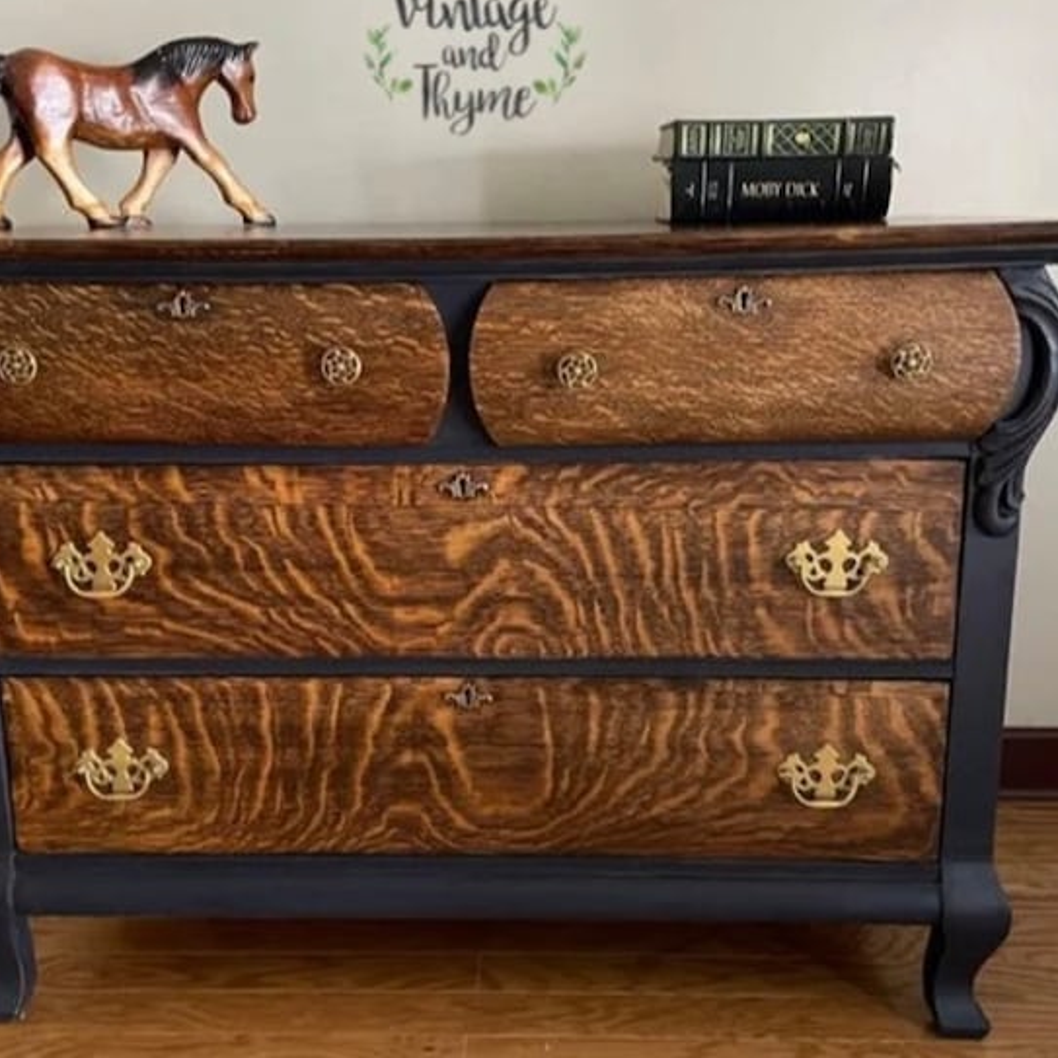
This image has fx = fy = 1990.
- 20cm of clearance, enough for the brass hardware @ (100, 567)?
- Yes
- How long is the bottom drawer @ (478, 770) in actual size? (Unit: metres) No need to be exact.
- 0.91m
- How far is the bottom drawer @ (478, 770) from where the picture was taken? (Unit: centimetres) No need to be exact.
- 195cm
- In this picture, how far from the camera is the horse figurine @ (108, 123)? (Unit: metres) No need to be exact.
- 2.05m
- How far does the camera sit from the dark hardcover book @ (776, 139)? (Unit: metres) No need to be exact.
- 2.00m
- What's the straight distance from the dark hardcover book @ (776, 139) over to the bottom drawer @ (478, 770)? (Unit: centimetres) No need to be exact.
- 70cm
